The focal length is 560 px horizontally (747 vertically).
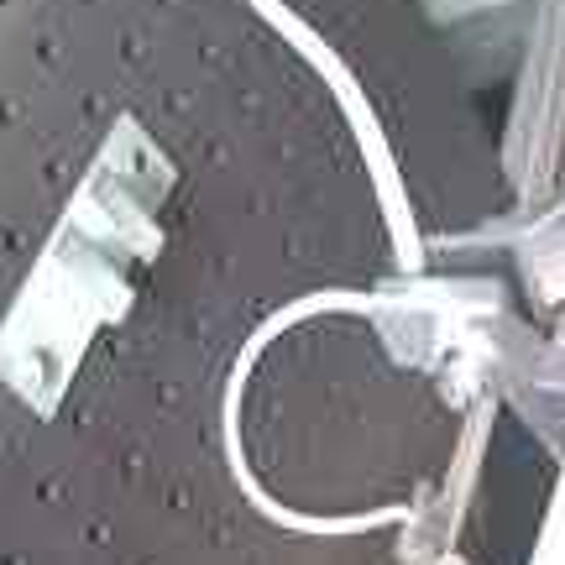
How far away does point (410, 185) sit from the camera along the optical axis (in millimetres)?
309

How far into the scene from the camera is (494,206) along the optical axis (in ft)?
1.193

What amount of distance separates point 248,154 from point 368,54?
0.093 metres

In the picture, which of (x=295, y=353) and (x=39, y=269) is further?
(x=295, y=353)

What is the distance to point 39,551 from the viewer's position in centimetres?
18.3

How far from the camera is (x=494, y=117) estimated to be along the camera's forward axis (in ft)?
2.824

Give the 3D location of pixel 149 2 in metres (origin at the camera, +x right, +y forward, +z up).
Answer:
(-0.054, 0.213, 0.086)

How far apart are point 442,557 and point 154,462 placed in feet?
0.663

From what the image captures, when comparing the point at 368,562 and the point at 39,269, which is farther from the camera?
the point at 368,562

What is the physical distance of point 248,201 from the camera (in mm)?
247

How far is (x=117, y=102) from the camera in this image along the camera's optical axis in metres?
0.205

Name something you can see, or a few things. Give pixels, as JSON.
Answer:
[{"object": "cable", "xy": [342, 96]}, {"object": "grey bracket", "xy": [91, 243]}]

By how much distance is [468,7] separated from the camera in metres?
0.819

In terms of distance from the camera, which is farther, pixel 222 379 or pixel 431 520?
pixel 431 520

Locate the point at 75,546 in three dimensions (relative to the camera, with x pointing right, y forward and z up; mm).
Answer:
(-78, 192, -75)

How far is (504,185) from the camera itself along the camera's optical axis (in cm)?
37.4

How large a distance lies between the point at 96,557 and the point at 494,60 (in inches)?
29.67

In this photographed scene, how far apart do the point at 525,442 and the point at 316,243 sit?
247mm
